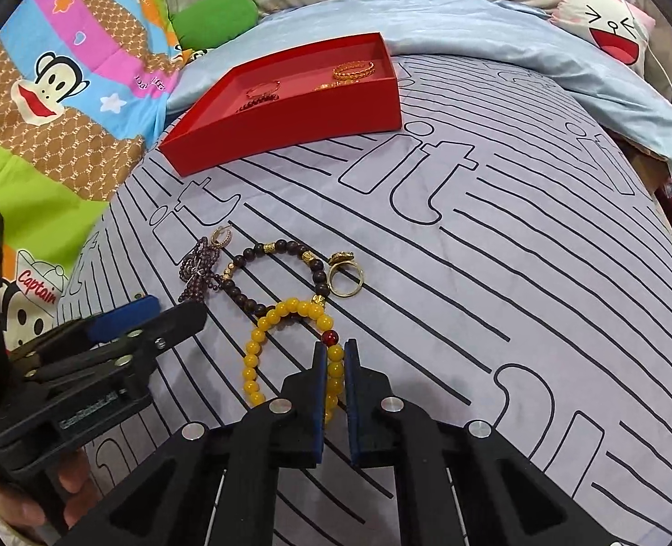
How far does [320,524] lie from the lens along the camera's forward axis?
92 mm

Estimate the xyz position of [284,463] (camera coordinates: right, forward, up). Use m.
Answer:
(-0.013, 0.059, -0.048)

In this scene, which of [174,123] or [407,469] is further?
[174,123]

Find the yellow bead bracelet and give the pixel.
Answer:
(262,339)

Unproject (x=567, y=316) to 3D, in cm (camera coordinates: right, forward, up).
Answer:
(12.4, 11.3, -2.2)

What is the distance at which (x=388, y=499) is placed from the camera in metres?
0.094

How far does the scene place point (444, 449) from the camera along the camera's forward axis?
2.32 inches

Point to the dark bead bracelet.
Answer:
(280, 248)

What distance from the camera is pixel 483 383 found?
0.366 ft

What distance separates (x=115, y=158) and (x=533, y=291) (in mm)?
611

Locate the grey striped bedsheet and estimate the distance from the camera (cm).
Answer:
(494, 294), 13.2 cm

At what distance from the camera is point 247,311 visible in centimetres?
16.3

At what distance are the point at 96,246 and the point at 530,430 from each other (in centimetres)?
44.6

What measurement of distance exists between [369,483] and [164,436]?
126 millimetres

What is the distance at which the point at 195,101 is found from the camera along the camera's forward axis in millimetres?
419

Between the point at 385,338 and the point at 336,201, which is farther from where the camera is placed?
the point at 336,201

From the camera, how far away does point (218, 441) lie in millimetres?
62

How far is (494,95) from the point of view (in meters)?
0.229

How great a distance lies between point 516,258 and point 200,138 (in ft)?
0.907
